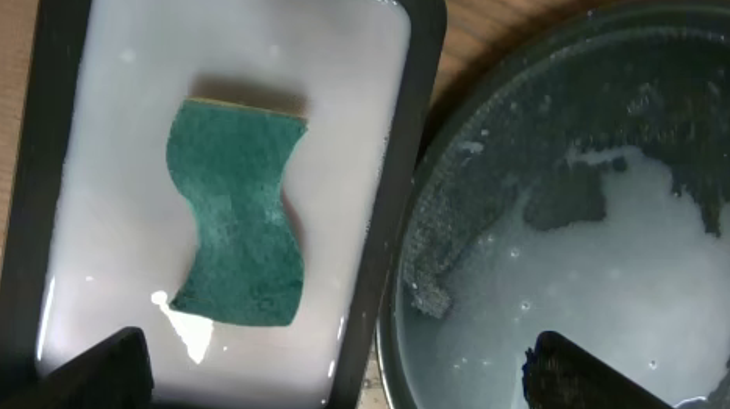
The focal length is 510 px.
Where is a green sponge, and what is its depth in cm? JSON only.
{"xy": [230, 145], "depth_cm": 25.5}
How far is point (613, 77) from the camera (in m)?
0.30
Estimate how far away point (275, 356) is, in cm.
30.3
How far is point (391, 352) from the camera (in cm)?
31.0
